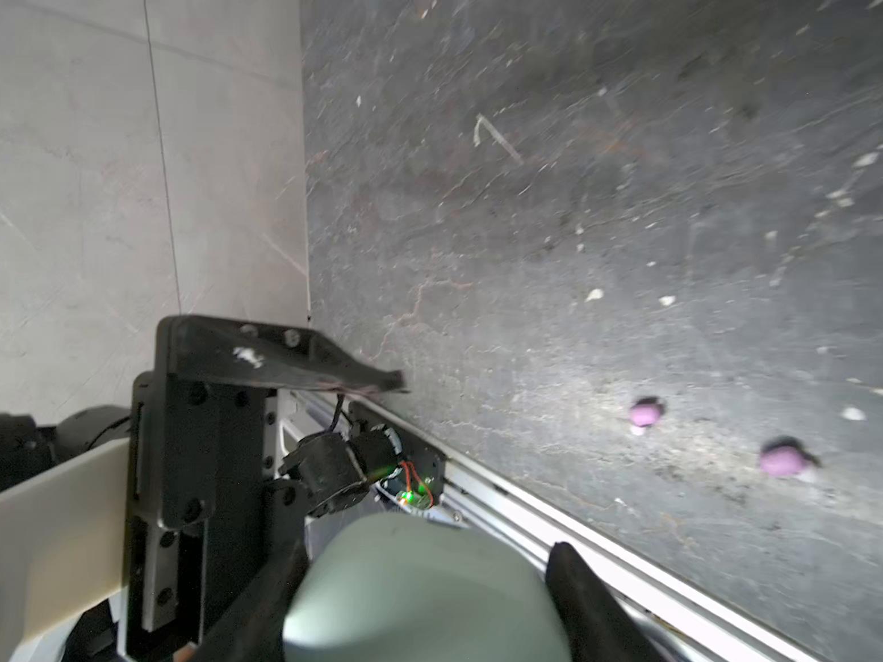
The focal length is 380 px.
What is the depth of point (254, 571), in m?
0.162
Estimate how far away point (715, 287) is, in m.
0.256
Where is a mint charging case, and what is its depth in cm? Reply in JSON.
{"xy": [424, 595], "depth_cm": 7.1}
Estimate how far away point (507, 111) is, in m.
0.344
